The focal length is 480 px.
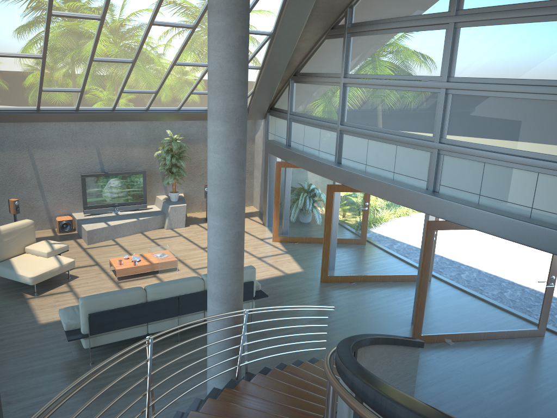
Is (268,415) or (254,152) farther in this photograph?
(254,152)

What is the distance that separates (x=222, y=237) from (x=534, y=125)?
416cm

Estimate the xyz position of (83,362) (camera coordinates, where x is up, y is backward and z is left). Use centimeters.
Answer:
(-210, -661, 267)

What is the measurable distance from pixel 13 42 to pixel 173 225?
5.81 metres

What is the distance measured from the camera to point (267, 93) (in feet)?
38.2

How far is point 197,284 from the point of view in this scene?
23.6 ft

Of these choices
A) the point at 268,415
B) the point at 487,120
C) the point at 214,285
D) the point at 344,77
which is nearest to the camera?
the point at 268,415

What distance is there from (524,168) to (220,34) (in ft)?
13.9

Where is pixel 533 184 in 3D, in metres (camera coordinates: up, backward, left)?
(0.31, -6.09, -3.23)

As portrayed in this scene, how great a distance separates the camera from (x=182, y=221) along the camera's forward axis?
12.5 m

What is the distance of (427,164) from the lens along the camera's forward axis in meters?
7.48

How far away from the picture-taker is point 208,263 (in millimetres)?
4959

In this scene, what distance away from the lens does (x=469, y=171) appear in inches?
270

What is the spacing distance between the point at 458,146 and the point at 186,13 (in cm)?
479

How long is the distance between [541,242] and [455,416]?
234cm

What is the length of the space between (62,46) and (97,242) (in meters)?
4.68

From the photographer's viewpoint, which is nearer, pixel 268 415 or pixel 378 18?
pixel 268 415

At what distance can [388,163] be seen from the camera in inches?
325

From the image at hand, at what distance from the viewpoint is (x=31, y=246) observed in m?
9.22

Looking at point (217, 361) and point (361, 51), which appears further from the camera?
point (361, 51)

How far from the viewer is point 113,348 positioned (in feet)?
22.8

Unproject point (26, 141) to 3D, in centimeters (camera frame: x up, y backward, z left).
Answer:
(157, -1122, 585)

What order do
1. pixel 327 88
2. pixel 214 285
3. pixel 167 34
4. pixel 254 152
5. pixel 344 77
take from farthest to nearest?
pixel 254 152
pixel 327 88
pixel 344 77
pixel 167 34
pixel 214 285
